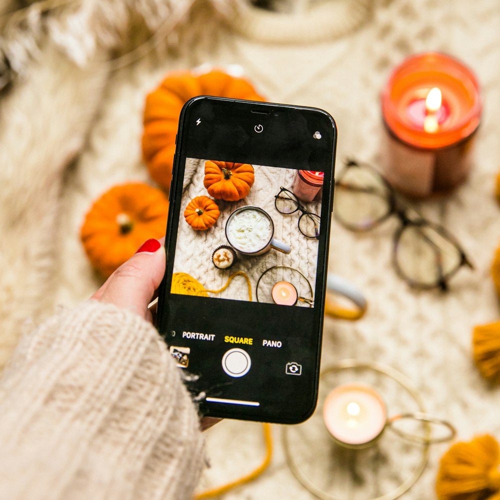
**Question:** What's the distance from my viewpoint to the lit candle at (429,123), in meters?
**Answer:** 0.519 m

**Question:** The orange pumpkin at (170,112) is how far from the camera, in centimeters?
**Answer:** 53.6 cm

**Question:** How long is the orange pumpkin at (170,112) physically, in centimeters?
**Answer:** 7.8 cm

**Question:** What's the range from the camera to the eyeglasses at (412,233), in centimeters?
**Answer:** 55.0 cm

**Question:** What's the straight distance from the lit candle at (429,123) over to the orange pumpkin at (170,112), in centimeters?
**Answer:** 17.3 cm

